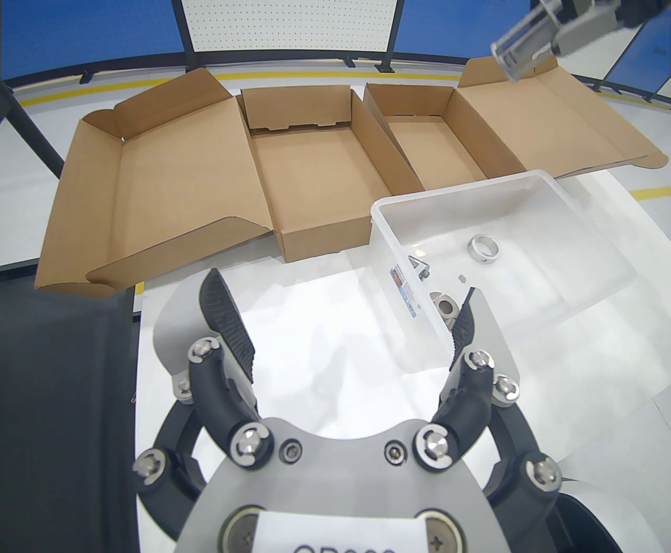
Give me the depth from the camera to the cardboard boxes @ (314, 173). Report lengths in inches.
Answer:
16.8 inches
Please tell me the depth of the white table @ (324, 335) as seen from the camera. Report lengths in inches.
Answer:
11.9 inches
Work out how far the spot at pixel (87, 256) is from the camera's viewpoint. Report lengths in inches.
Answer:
11.2 inches
